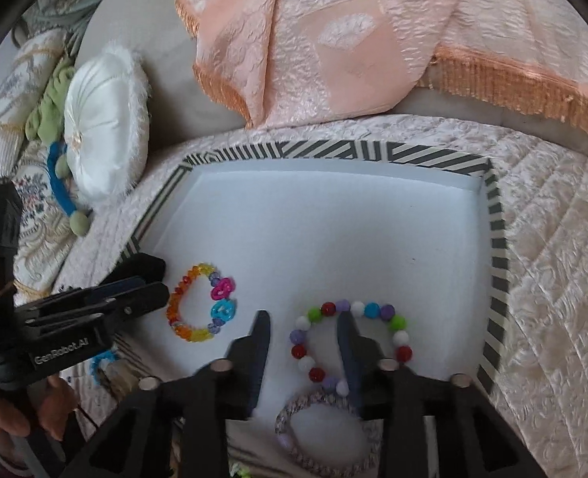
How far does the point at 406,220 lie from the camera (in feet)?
0.54

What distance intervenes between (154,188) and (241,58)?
0.26 metres

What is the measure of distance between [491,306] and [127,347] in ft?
0.90

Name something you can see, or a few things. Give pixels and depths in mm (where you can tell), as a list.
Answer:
- round multicoloured bead bracelet (343, 306)
- white fringed cushion (106, 125): 312 mm
- pale braided bracelet (325, 436)

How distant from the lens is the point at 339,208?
0.19 m

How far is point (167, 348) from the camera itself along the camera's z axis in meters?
0.18

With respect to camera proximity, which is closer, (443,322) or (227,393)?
(227,393)

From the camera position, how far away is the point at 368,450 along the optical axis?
0.302ft

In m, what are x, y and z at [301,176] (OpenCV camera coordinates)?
(0.007, -0.059, 0.228)

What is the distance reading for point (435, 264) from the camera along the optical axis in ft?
0.46

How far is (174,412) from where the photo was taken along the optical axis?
60 mm

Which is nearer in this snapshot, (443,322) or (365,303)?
(443,322)

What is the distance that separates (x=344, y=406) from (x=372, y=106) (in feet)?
0.93

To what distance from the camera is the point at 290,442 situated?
0.11m

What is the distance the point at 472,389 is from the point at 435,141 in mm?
230

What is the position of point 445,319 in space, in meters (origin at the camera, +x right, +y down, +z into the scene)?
(0.089, 0.046, 0.118)

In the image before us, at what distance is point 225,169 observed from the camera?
281 mm

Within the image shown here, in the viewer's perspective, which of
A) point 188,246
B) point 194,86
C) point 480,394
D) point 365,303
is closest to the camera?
point 480,394
